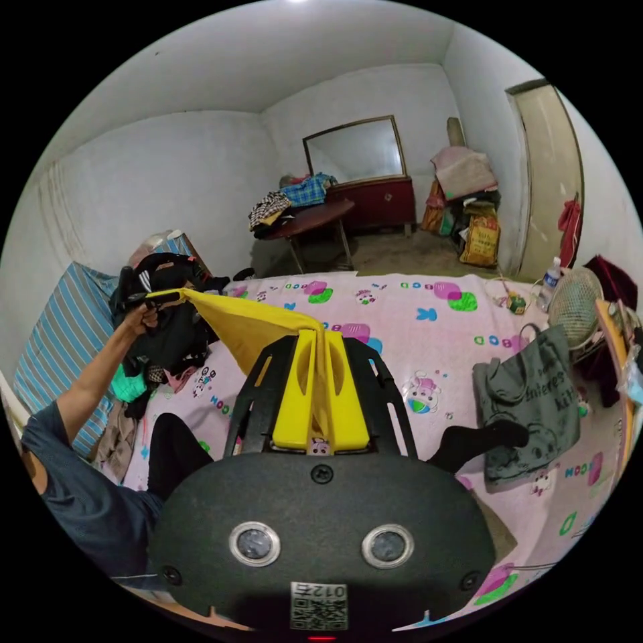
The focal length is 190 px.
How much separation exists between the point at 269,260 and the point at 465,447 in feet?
10.831

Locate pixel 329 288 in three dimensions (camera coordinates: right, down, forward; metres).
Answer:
(0.044, -0.219, 1.056)

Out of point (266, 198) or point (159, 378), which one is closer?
point (159, 378)

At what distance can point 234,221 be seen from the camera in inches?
91.67

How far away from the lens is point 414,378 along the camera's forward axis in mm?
580

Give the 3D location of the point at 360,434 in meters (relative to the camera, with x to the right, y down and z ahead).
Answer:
(0.014, 0.039, 0.061)

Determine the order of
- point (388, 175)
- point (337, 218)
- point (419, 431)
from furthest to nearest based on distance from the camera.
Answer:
point (388, 175), point (337, 218), point (419, 431)

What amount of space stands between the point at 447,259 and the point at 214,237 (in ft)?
10.036

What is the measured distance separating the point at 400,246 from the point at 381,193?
34.75 inches

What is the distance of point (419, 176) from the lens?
2.184m

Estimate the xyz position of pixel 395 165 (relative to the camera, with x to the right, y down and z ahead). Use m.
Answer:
(1.173, -2.559, 2.190)

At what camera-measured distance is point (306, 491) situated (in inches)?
1.56

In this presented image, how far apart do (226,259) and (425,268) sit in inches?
103.45

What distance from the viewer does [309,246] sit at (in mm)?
3237

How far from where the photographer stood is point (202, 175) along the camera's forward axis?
1706 mm

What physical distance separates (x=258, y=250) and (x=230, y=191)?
1035 mm

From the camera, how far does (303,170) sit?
2.685 meters

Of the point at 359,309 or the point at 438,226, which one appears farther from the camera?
the point at 438,226

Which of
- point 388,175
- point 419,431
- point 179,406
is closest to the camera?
point 419,431

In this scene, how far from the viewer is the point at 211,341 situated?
108.2 centimetres

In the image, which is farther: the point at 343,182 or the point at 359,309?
the point at 343,182

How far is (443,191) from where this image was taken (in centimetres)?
161.9

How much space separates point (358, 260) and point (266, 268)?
151.8cm
